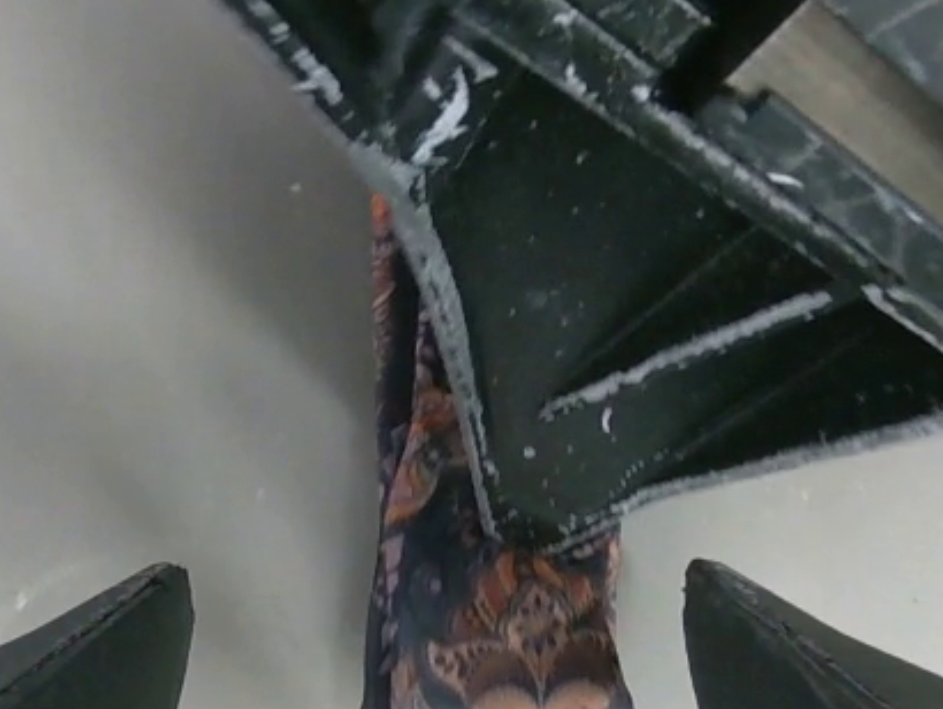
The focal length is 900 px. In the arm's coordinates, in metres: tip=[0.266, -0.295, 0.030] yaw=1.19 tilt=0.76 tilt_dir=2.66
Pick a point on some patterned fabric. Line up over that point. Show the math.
Patterned fabric: pixel (491, 636)
Going straight down, the gripper lands at: (428, 571)
Gap right in the picture: about 0.012 m
Gap up in the picture: about -0.013 m
Picture right, in the arm's axes = (cos(yaw), sin(yaw)) = (cos(1.19), sin(1.19)) = (0.372, 0.928)
Picture up, in the arm's axes = (-sin(yaw), cos(yaw)) = (-0.928, 0.372)
Move = gap right * picture right + gap up * picture up = 0.012 * (0.372, 0.928) + (-0.013) * (-0.928, 0.372) = (0.017, 0.006) m
Goal = tip + move = (0.266, -0.295) + (0.017, 0.006) = (0.283, -0.289) m
Distance to move = sqrt(0.017^2 + 0.006^2) = 0.018 m
Already lined up (within 0.02 m)? 0.018 < 0.02, so yes
